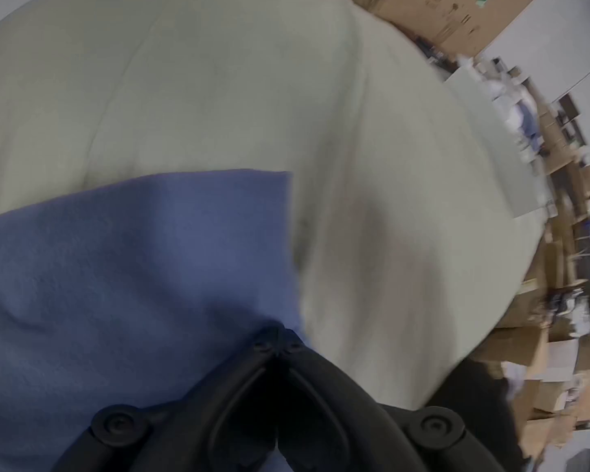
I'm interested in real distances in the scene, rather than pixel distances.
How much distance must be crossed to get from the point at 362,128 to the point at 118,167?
0.588 feet

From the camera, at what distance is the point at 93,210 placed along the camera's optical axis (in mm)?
87

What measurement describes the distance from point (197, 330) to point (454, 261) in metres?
0.204

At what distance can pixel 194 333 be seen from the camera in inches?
3.75

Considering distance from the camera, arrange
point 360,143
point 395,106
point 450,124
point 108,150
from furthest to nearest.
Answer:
point 450,124
point 395,106
point 360,143
point 108,150

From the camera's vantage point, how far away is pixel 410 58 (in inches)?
11.23

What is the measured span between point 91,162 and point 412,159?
0.247 metres

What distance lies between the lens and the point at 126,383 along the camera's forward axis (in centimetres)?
7.7

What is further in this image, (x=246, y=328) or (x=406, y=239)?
(x=406, y=239)

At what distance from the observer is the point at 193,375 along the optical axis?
3.53 inches

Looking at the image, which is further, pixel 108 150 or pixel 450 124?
pixel 450 124

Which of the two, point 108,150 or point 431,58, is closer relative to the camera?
point 108,150

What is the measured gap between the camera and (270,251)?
12.1 centimetres

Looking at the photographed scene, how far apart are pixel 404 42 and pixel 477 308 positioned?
0.464m

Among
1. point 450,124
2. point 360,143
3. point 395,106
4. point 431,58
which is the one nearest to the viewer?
point 360,143

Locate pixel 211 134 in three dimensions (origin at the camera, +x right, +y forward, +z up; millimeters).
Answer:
(-51, 128, 63)

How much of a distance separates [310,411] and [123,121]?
18.4 cm

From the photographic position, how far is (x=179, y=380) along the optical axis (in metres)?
0.087

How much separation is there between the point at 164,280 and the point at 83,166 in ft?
0.299

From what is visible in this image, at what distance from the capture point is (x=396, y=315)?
14.0 centimetres

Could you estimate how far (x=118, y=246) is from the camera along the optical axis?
3.53 inches

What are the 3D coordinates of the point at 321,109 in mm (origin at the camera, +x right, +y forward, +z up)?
(22, 163, 99)

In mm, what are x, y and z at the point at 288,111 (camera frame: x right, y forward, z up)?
(-4, 152, 90)
